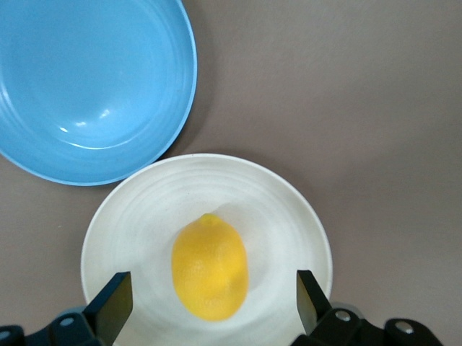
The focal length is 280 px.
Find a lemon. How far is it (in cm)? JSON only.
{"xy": [209, 257], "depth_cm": 20.8}
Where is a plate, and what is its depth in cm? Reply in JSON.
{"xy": [137, 223], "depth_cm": 25.0}
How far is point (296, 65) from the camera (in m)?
0.247
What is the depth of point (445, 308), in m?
0.280
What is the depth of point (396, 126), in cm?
25.5
